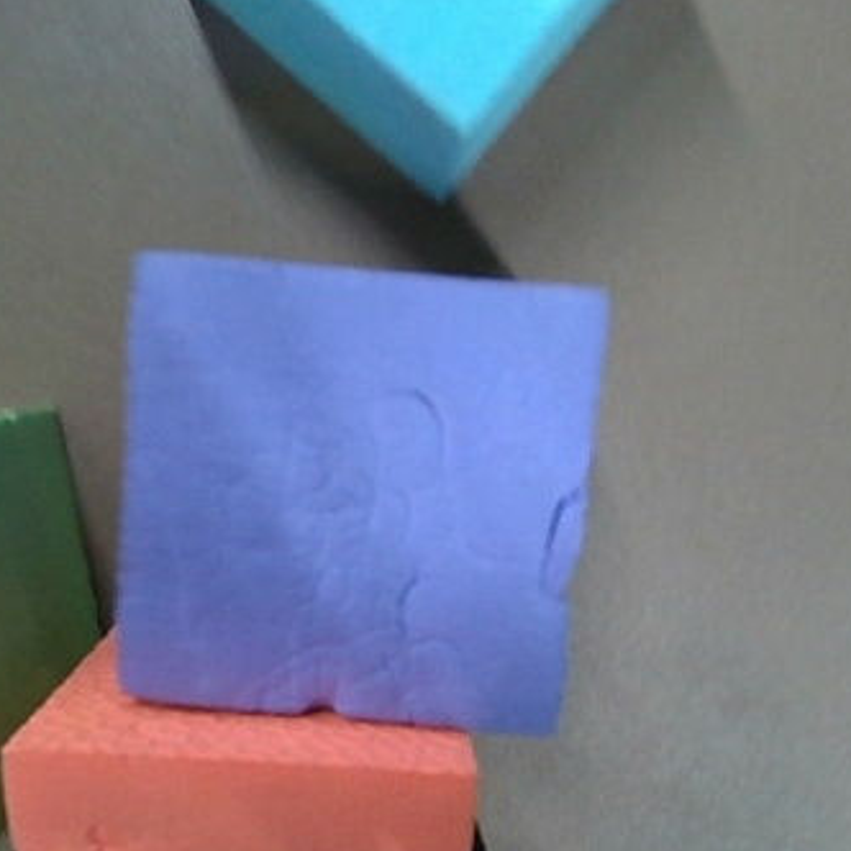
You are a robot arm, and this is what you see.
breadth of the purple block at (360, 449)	5.5 cm
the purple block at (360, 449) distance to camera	11.8 cm
